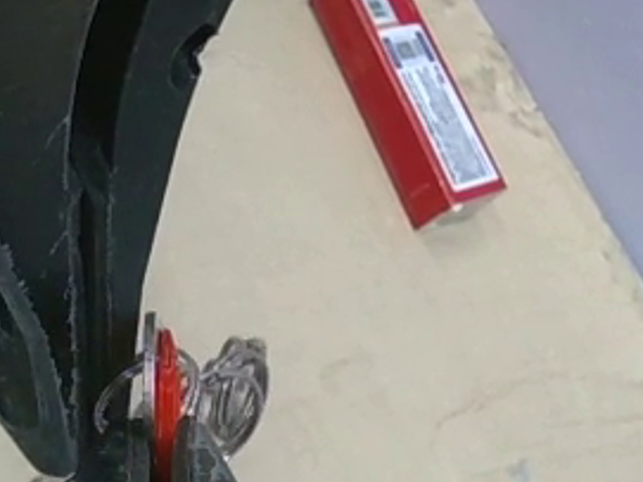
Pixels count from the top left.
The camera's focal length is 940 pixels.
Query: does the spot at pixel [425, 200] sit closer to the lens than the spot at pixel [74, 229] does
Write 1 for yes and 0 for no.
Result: 0
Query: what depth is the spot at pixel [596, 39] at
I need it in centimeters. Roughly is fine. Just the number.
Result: 69
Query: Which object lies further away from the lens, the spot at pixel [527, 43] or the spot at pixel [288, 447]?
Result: spot at pixel [527, 43]
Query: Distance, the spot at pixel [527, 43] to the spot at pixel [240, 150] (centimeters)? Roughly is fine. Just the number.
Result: 25
